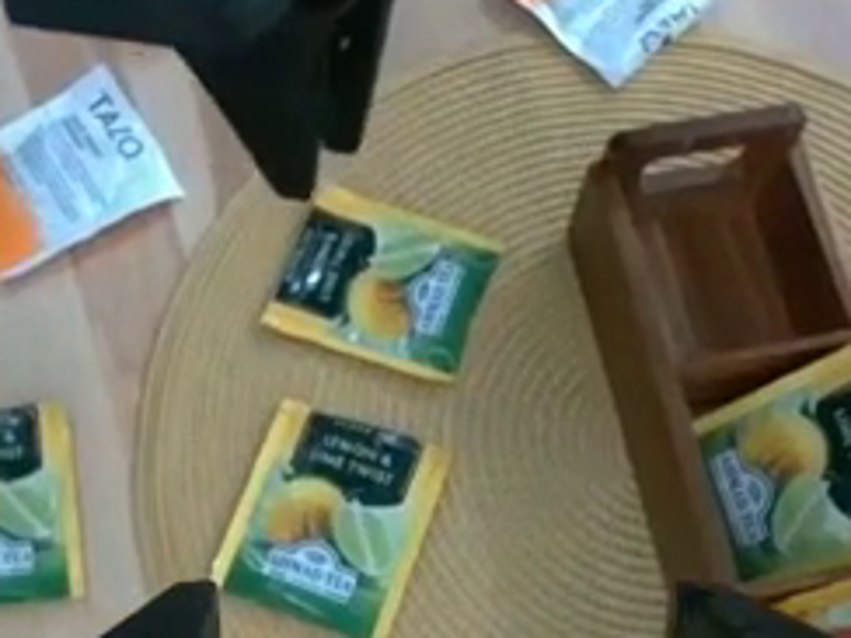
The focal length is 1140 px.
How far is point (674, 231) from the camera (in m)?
0.43
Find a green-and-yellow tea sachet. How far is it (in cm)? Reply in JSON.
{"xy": [385, 277], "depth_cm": 43.6}
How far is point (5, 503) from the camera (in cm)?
40.7
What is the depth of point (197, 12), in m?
0.21
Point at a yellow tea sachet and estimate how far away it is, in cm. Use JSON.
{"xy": [347, 479], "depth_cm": 40.7}
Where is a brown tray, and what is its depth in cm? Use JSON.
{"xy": [720, 298], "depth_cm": 42.6}
